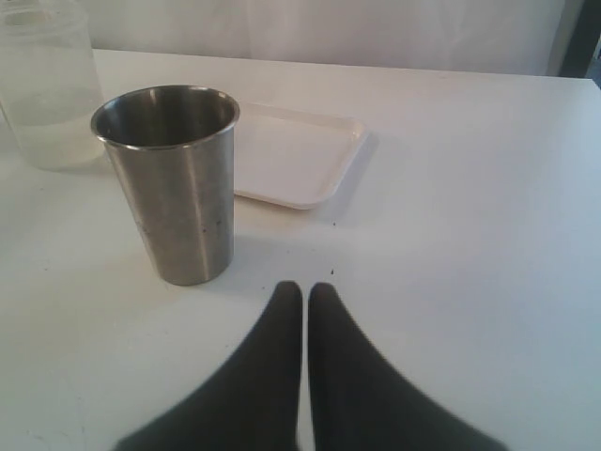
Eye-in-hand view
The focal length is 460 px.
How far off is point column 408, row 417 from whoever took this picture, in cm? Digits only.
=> 6.3
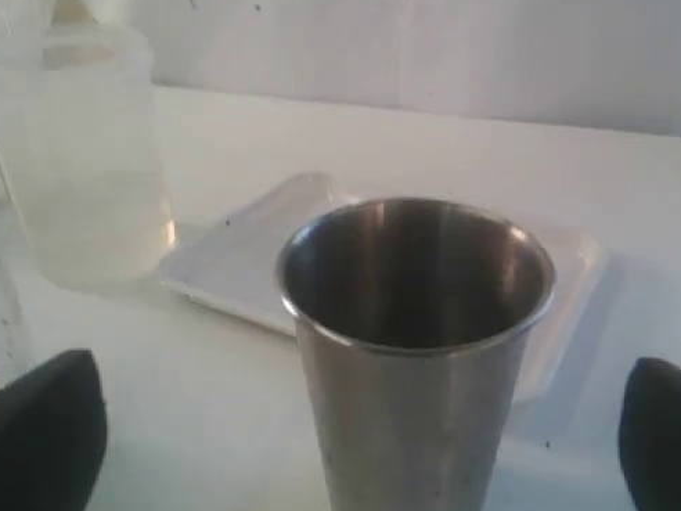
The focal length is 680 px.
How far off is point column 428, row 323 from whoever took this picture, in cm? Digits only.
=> 27.3
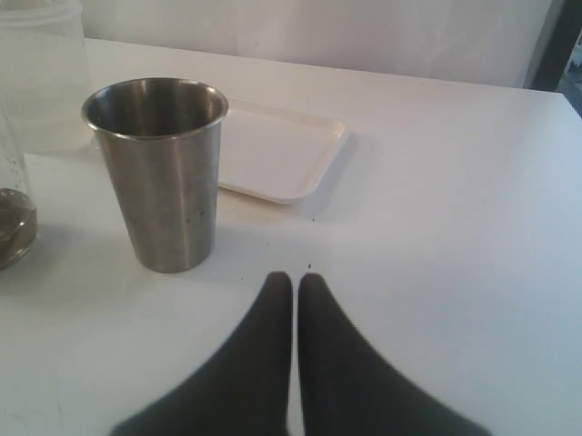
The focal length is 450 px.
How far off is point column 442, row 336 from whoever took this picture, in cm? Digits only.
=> 30.0
